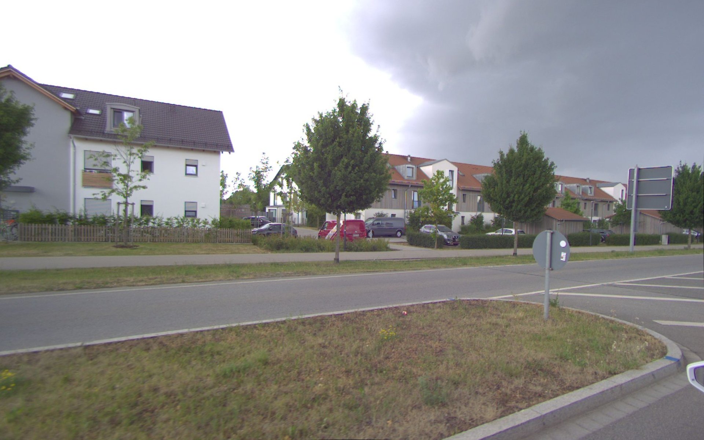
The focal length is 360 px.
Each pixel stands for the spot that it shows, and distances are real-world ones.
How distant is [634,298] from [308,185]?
36.3 ft

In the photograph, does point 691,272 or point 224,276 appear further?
point 691,272

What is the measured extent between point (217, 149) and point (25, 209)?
11.4 meters

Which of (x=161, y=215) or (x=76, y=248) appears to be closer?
(x=76, y=248)

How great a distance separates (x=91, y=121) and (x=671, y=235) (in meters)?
60.3

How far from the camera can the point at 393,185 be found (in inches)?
1693

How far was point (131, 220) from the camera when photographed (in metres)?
20.8

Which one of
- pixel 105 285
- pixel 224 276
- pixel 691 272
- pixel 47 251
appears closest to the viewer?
pixel 105 285

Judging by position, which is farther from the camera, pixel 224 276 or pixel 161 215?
pixel 161 215

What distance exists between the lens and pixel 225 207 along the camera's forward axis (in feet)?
135

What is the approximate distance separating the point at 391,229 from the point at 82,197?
2521cm

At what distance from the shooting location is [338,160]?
13.5 m

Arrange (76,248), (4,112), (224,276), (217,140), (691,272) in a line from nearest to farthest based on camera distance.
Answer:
(224,276) → (4,112) → (691,272) → (76,248) → (217,140)

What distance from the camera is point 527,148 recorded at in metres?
21.2

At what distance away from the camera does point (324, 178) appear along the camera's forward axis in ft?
48.0

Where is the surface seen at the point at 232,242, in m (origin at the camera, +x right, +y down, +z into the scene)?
(-7.40, 1.14, 21.88)

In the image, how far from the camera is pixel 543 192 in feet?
65.7

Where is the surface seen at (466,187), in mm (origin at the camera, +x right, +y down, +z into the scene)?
(15098, -4547, 48928)

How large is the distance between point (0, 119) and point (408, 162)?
38.3m

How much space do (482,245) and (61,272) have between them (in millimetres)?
24310

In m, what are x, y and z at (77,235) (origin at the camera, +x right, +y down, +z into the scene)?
(-14.97, 0.69, 19.54)

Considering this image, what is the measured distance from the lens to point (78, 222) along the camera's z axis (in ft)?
63.9

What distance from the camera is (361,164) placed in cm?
1402
